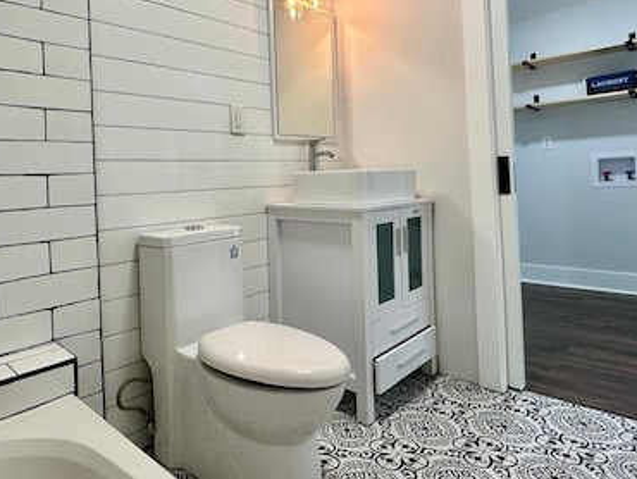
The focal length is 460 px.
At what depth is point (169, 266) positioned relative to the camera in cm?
155

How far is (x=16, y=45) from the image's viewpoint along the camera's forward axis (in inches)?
48.5

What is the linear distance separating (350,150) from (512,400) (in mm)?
1366

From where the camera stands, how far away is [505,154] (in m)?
2.13

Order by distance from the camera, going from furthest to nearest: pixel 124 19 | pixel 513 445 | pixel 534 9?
pixel 534 9, pixel 513 445, pixel 124 19

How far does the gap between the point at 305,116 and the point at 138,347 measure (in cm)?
134

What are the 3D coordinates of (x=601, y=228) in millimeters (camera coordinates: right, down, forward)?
(2152, -132, 3942)

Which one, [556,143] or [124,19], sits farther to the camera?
[556,143]

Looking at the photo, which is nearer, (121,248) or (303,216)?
(121,248)

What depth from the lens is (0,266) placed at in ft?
4.16

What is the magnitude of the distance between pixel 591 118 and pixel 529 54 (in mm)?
717

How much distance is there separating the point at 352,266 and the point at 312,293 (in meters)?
0.26

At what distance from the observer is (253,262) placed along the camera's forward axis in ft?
6.96

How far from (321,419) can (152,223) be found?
883mm

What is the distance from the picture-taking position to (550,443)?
1.88 metres

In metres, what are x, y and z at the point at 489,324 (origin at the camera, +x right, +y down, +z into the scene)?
(0.73, 0.35, 2.23)

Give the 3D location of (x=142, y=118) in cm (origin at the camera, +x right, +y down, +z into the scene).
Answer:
(-66, -46, 161)

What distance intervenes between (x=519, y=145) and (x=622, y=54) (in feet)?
3.18

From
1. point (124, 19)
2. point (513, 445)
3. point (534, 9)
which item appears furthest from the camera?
point (534, 9)

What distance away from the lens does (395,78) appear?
233 centimetres

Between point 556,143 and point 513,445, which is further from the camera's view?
point 556,143

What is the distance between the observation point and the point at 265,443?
4.69 ft

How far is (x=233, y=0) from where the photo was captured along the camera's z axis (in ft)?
6.30
